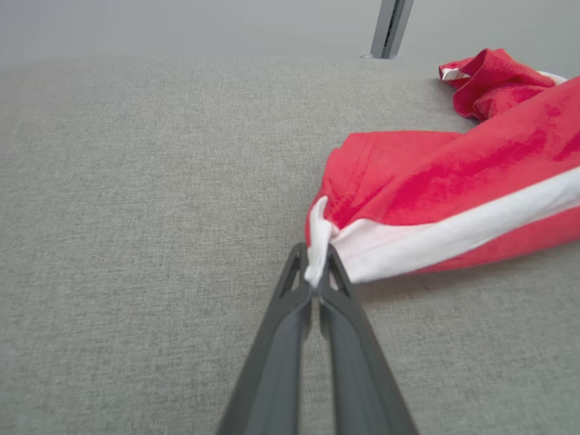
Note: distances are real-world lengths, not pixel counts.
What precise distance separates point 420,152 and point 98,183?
0.644 ft

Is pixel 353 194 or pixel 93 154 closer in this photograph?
pixel 353 194

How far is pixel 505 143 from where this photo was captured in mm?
167

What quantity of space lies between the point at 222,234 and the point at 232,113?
4.64 inches

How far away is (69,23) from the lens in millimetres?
551

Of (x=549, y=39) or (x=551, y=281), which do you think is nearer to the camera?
(x=551, y=281)

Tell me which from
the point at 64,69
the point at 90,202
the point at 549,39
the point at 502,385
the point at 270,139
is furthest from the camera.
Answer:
the point at 549,39

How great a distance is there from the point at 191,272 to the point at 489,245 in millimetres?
149

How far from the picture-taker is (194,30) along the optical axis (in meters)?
0.572

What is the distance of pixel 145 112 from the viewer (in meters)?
0.237

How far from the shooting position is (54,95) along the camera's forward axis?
0.256 m

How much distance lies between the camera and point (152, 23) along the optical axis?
56.0 centimetres

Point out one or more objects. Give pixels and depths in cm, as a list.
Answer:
- cloth (509, 182): 15.9 cm

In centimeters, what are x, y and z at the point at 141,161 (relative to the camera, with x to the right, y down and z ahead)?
(-9.5, -3.6, 20.0)

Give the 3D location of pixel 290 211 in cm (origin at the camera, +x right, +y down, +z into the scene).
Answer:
(0.0, -0.3, 17.4)

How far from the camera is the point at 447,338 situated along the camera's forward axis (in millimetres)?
133

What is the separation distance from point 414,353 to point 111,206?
17.6 cm

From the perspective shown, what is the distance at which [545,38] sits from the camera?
60.7cm
